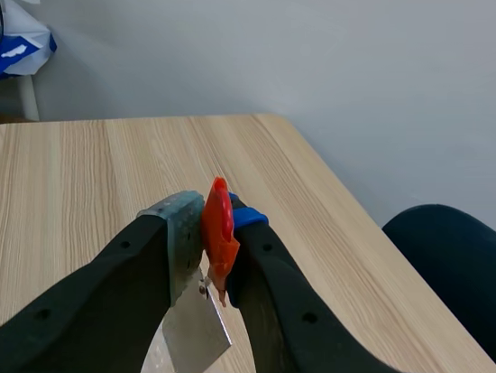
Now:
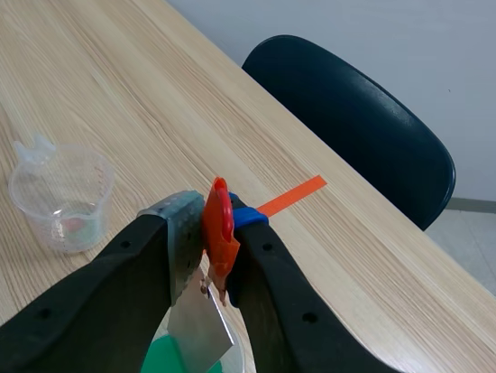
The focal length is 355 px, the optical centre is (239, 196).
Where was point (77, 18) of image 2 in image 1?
[216, 150]
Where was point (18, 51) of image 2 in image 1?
[155, 180]
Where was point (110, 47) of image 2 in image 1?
[243, 187]
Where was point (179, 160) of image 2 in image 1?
hidden
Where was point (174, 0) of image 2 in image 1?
[310, 137]
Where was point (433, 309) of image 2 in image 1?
out of view
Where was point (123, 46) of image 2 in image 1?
[256, 188]
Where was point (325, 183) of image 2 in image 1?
out of view
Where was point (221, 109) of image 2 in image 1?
[358, 288]
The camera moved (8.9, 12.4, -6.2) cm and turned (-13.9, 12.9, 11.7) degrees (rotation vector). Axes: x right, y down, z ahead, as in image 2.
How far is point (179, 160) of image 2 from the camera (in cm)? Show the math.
Same point in image 1: hidden, so can't triangulate
Depth by eye ≈ 49.8 cm
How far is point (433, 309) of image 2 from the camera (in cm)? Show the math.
Same point in image 1: out of view, so can't triangulate
Depth by eye ≈ 42.9 cm
